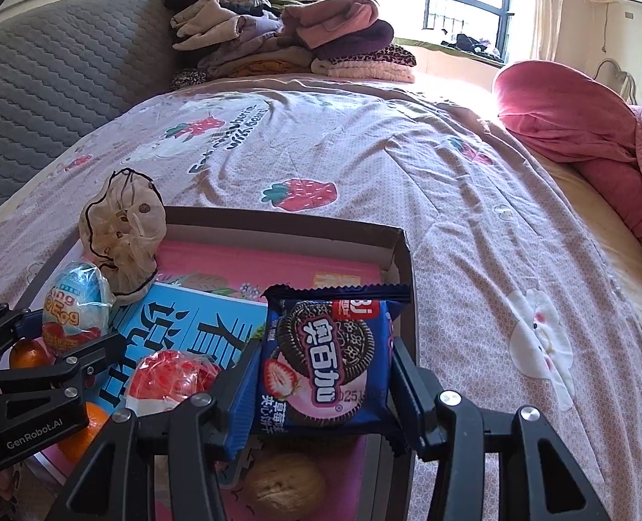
Q1. The point at [427, 307] or the walnut near [284, 486]: which one is farther away from the camera?
[A] the walnut near [284, 486]
[B] the point at [427, 307]
A1. B

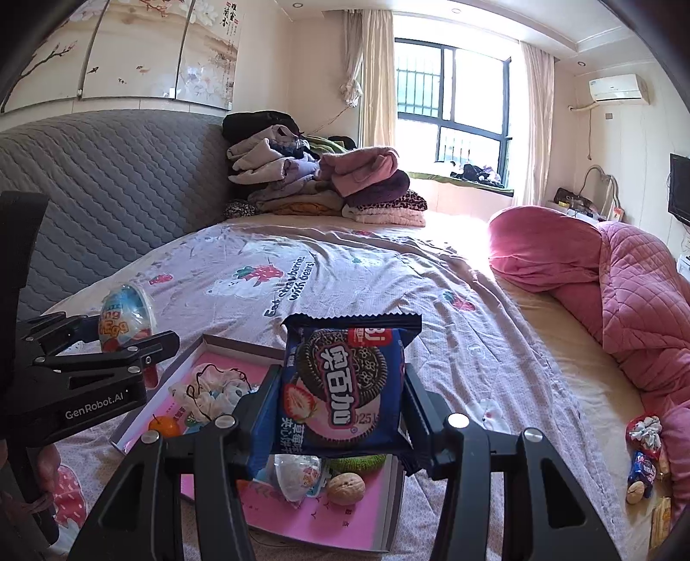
Q2. The walnut near [345, 487] or the white scrunchie near [207, 393]: which one is farther away from the camera?
[A] the white scrunchie
[B] the walnut
A2. A

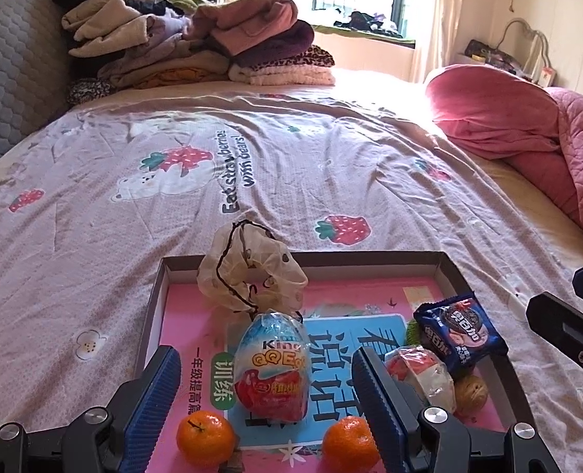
Q3. The point at [401, 46] or the point at [85, 143]: which one is farther away from the camera?
[A] the point at [85, 143]
[B] the point at [401, 46]
A3. B

